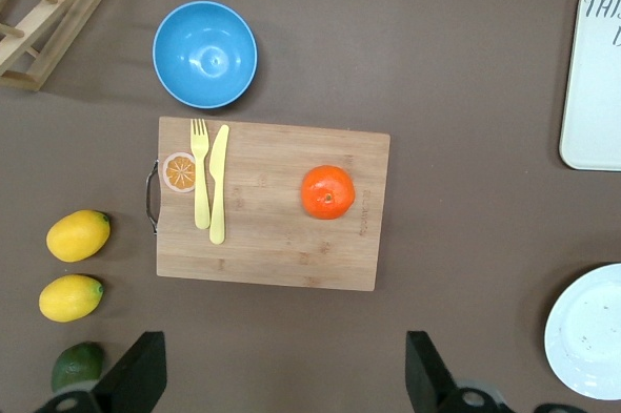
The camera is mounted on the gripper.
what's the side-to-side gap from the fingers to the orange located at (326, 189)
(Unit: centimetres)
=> Right by 2.8cm
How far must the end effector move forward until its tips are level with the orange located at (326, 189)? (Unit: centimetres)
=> 37.6cm
